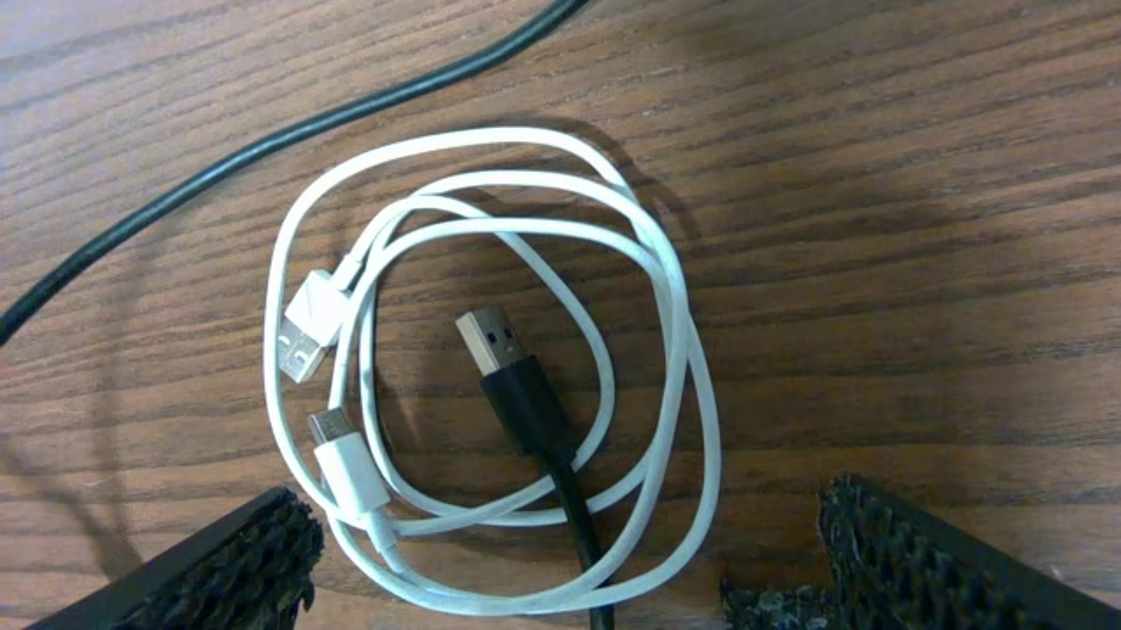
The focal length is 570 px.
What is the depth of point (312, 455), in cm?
13.9
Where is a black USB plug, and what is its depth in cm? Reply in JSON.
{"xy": [515, 384], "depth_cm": 11.5}
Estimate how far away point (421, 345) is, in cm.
13.3
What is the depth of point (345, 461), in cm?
12.0
